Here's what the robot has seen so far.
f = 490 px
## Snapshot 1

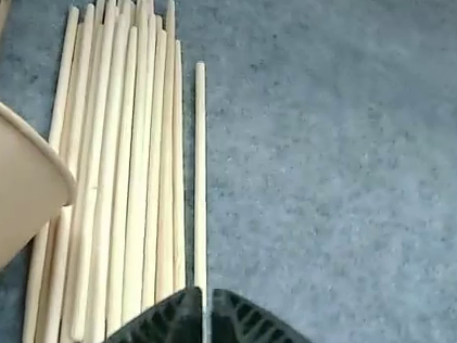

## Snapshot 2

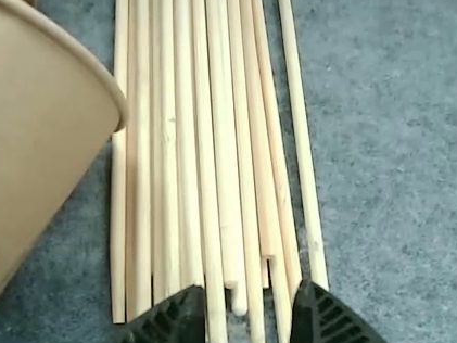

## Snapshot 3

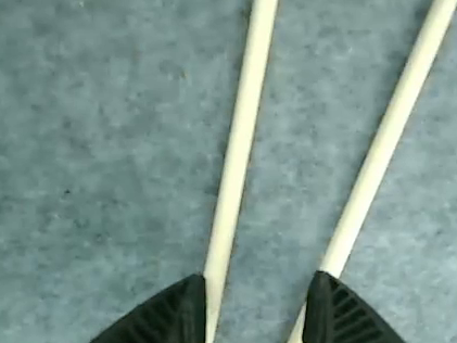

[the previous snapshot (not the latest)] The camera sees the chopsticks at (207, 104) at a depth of 204 millimetres.
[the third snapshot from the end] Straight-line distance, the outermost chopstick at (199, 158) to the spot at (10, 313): 117 millimetres.
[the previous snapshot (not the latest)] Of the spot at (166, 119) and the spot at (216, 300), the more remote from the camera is the spot at (166, 119).
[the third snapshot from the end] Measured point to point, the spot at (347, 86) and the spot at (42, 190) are 222 millimetres apart.
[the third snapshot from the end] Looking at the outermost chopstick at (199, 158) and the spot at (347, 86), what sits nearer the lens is the outermost chopstick at (199, 158).
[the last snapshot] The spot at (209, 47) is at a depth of 130 millimetres.
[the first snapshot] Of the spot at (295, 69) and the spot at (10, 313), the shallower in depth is the spot at (10, 313).
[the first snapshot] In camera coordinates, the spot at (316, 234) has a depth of 273 millimetres.
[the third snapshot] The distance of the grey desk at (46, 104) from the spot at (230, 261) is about 63 millimetres.
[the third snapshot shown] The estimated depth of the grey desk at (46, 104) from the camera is 130 millimetres.
